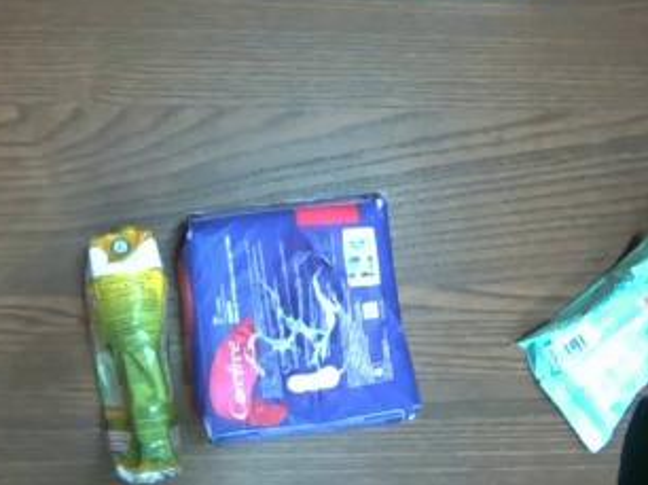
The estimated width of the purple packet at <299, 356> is 0.119 m.
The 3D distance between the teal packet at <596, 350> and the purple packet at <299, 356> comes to 0.199 m.
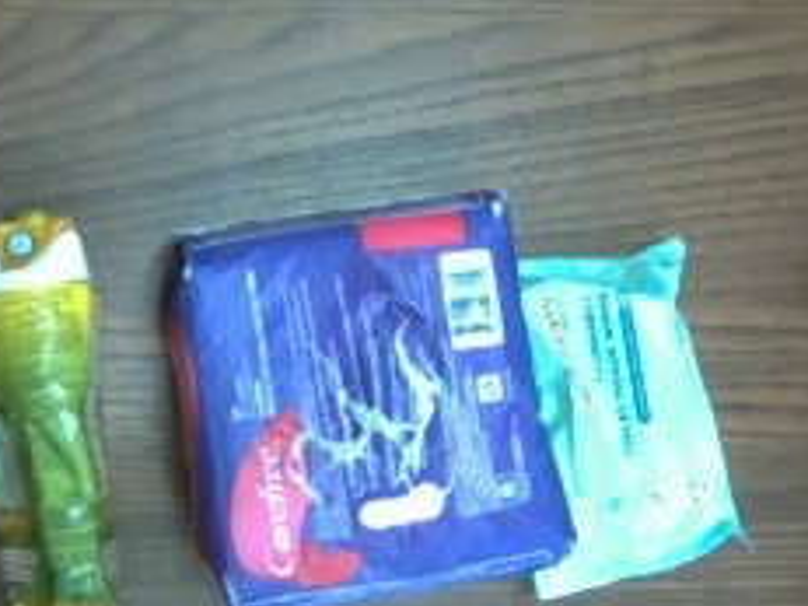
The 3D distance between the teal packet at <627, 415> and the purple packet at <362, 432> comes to 0.109 m.
